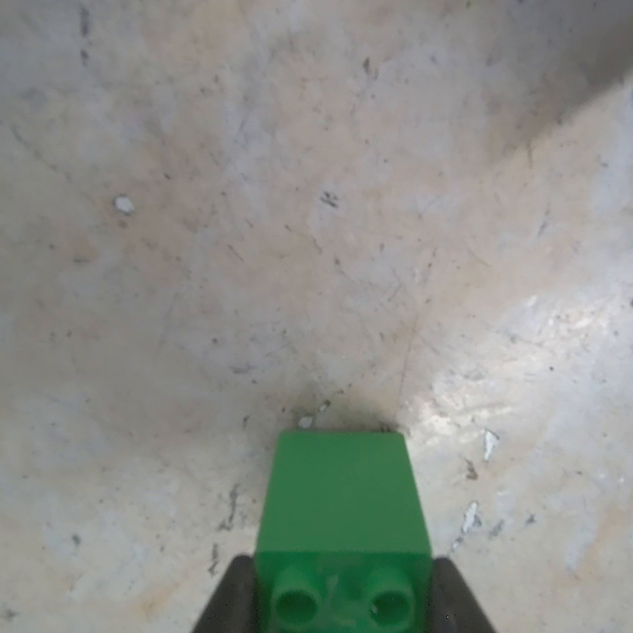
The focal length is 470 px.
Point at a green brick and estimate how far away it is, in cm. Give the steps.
Position in the image: (342, 546)
Edge pixels: (255, 563), (430, 567)
Apparent size = √((430 - 255)² + (567 - 563)²) = 175 px
True size ≈ 3.0 cm
Depth = focal length × true size / apparent size = 470 × 3.0 / 175 = 8.1 cm
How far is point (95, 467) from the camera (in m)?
0.122
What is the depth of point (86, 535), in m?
0.128
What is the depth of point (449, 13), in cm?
9.2
